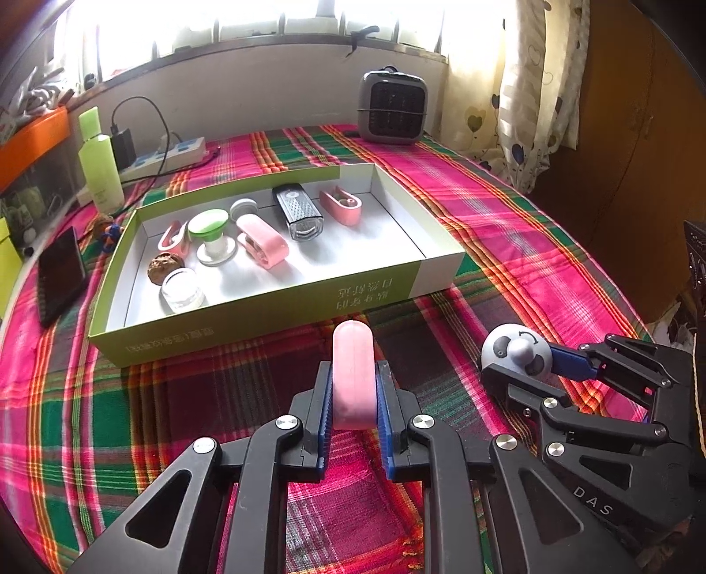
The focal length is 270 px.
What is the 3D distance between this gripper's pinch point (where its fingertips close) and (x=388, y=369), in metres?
0.026

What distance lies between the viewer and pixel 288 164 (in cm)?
32.2

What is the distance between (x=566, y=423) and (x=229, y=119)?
675 mm

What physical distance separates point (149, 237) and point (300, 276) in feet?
0.555

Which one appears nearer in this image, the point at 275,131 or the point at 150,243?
the point at 150,243

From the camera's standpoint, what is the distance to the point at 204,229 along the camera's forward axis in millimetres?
169

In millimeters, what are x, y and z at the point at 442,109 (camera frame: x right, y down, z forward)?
(253, -539, 599)

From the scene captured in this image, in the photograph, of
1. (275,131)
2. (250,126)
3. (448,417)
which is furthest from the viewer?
(250,126)

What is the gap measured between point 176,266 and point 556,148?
109.7 cm

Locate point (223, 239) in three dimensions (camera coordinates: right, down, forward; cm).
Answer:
(-10.1, -4.7, 19.2)

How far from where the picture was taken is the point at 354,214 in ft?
0.734

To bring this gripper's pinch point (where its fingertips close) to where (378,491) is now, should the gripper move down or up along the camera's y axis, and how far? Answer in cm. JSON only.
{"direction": "down", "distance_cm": 5.4}

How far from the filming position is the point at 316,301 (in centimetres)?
14.8

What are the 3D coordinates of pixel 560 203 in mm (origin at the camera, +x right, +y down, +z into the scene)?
(762, -355, 735)

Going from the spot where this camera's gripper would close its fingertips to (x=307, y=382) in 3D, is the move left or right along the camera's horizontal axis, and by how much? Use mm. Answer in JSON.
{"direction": "left", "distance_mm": 24}

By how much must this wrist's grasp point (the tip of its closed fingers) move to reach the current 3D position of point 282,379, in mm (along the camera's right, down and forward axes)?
(-37, 8, 8)

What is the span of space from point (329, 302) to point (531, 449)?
0.490 feet

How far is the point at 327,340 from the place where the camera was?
15.6 cm

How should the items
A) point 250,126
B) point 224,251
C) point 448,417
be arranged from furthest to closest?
point 250,126 → point 224,251 → point 448,417

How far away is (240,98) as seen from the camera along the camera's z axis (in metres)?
0.423

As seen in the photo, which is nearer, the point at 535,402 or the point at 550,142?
the point at 535,402

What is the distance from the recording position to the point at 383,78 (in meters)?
0.322

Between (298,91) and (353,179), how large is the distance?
0.414 meters

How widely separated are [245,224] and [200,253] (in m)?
0.049

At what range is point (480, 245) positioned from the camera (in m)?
0.234

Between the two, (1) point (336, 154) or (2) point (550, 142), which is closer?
(1) point (336, 154)

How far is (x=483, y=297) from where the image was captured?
0.189m
